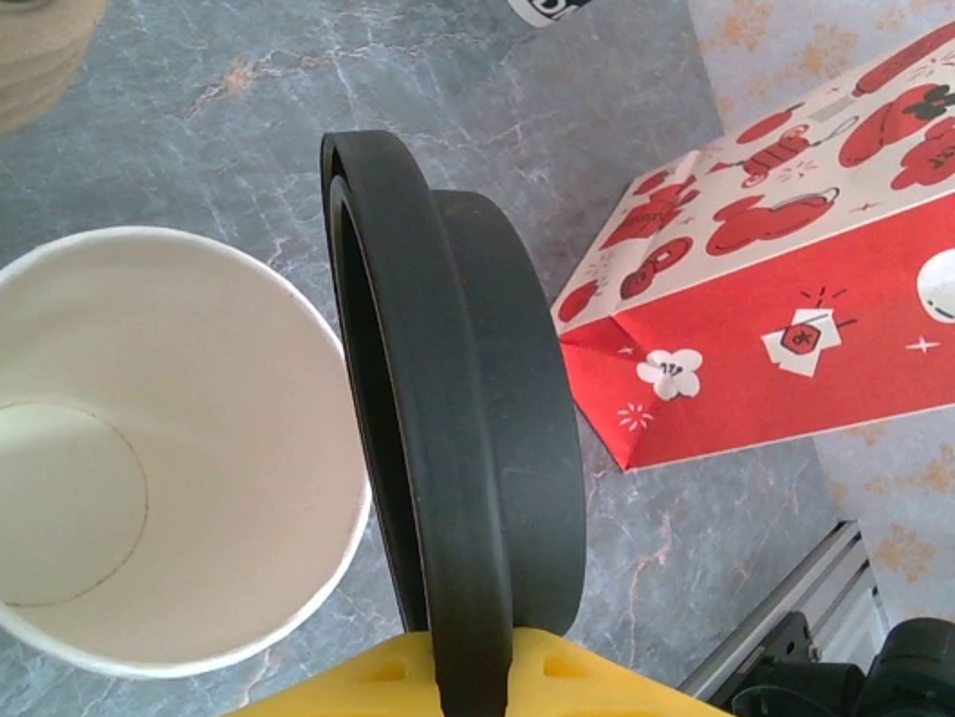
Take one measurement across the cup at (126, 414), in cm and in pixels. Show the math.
Real size ≈ 8.7 cm
Endpoints: (90, 232), (178, 674)
Size in pixels = sqrt((178 - 90)^2 + (674 - 232)^2) = 451 px
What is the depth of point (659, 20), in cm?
65.2
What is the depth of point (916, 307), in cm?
30.7
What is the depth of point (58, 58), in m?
0.167
